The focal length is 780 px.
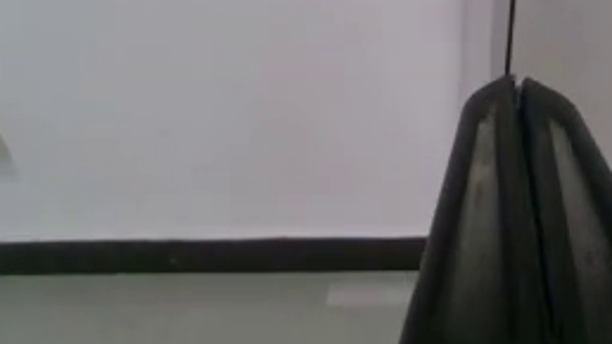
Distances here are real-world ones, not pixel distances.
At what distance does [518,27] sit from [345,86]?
385mm

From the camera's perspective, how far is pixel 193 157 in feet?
2.795

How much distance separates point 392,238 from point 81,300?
37.6cm

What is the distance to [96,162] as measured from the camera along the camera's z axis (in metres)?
0.871

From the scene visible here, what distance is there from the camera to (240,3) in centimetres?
70.5

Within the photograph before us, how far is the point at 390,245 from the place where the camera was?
92.7cm

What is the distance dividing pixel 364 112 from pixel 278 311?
293mm

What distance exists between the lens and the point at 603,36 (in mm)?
378

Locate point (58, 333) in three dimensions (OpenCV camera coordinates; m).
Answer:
(-0.277, 0.184, 0.967)

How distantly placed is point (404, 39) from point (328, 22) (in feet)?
0.232

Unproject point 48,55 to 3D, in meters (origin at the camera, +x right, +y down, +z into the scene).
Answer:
(-0.233, -0.109, 0.771)

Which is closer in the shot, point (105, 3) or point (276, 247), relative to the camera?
point (105, 3)

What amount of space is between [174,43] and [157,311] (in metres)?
0.362

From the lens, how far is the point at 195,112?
806 millimetres

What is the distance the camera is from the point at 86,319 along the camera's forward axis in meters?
0.975

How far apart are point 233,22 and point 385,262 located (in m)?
0.373

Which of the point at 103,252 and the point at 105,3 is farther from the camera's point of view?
the point at 103,252

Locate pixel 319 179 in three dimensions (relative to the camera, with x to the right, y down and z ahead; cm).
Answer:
(1.7, 0.7, 86.0)

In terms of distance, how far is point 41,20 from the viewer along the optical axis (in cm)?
74.3

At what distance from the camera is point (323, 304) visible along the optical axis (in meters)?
0.947
